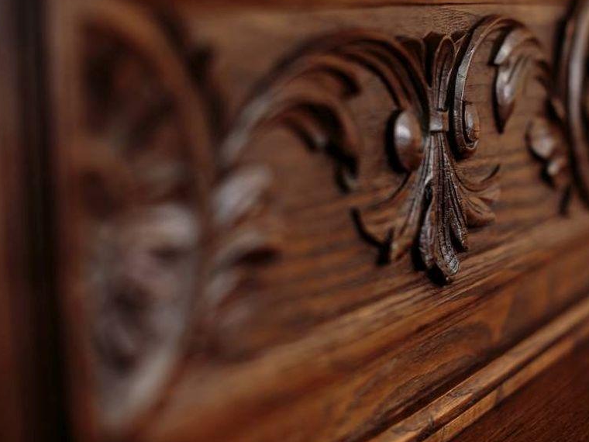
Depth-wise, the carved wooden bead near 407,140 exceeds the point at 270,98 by 0.071 m.
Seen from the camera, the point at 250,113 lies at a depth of 0.418 m.
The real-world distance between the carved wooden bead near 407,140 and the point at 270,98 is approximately 0.082 m.
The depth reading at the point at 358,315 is 0.473 m.
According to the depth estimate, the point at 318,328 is 0.455 m from the camera.
